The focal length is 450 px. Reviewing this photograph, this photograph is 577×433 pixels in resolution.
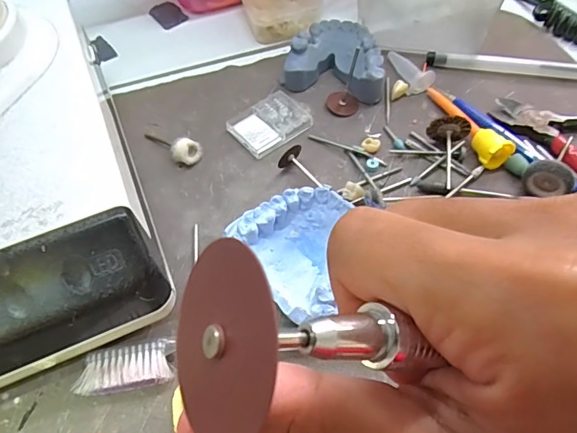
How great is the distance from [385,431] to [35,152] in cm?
17.7

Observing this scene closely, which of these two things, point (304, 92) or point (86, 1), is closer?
point (304, 92)

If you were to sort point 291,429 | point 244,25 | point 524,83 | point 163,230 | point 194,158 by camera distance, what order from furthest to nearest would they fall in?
point 244,25
point 524,83
point 194,158
point 163,230
point 291,429

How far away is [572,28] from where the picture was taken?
1.036 ft

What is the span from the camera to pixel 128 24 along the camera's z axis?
36.1 centimetres

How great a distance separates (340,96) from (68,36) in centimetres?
16.1

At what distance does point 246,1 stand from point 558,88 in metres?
0.230

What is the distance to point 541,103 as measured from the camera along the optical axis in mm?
287

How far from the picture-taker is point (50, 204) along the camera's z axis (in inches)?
6.97

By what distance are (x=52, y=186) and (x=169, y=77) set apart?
0.164 metres

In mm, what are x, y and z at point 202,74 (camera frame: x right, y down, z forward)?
(-61, -101, 324)

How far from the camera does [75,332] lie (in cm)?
17.9

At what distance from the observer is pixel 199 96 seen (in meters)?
0.310

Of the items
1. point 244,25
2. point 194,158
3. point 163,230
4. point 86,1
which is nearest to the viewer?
point 163,230

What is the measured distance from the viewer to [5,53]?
8.46 inches

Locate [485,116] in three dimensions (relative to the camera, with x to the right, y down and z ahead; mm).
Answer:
(120, -61, 276)

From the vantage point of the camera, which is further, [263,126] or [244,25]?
[244,25]

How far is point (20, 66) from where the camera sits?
21.7 cm

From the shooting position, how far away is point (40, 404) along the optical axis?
201mm

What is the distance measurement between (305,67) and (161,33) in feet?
0.435

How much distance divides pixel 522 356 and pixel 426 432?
0.033 m

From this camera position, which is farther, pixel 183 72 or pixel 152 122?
pixel 183 72

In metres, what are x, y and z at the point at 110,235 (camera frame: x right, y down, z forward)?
(-0.067, 0.007, 0.172)
